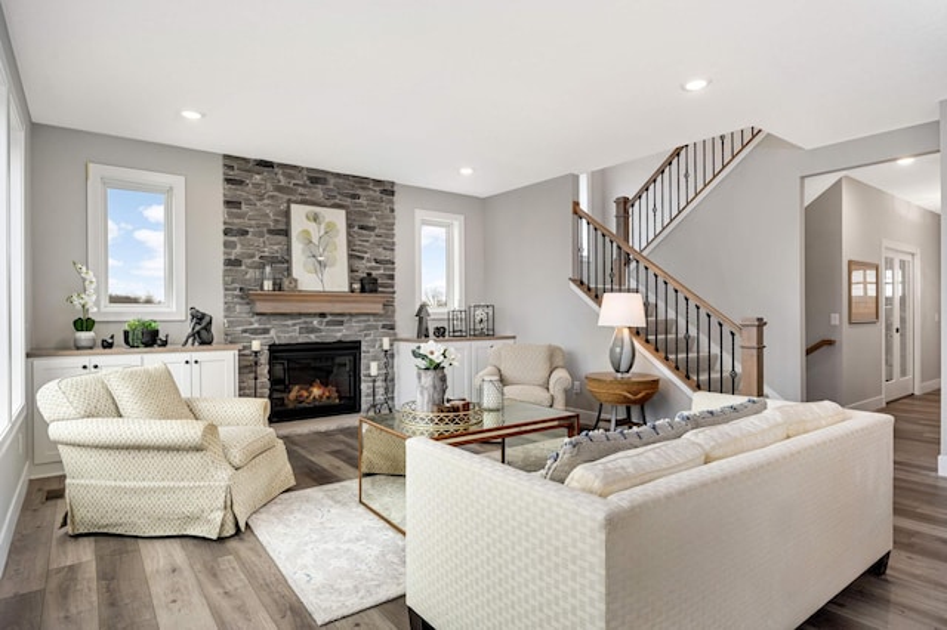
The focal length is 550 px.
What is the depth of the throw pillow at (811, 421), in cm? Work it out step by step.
Endpoints: (785, 430), (848, 412)
True size ≈ 26.3 cm
Size in the image = sqrt((848 - 785)^2 + (430 - 412)^2) = 66 px
Depth = focal length * true size / size in the image = 550 * 26.3 / 66 = 219.2 cm
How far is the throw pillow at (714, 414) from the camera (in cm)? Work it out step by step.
Endpoints: (673, 422), (766, 402)
True size ≈ 37.1 cm
Size in the image = sqrt((766 - 673)^2 + (422 - 402)^2) = 95 px
Depth = focal length * true size / size in the image = 550 * 37.1 / 95 = 214.8 cm
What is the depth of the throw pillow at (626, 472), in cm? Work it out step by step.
Endpoints: (570, 488), (702, 448)
True size ≈ 38.8 cm
Size in the image = sqrt((702 - 570)^2 + (488 - 448)^2) = 138 px
Depth = focal length * true size / size in the image = 550 * 38.8 / 138 = 154.6 cm
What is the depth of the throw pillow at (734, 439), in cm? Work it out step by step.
Endpoints: (684, 439), (777, 413)
True size ≈ 33.2 cm
Size in the image = sqrt((777 - 684)^2 + (439 - 413)^2) = 97 px
Depth = focal length * true size / size in the image = 550 * 33.2 / 97 = 188.2 cm
